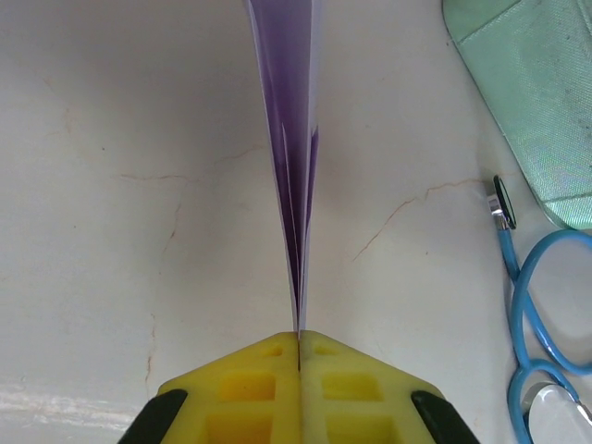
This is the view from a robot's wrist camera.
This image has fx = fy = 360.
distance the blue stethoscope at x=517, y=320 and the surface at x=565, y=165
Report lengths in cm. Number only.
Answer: 13.0
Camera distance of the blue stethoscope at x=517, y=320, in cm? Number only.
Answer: 29.4
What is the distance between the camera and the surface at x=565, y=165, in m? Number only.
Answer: 0.284
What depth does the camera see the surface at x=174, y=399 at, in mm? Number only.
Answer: 62
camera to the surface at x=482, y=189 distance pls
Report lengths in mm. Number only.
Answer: 305
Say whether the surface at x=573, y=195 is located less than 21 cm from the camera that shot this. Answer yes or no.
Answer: No
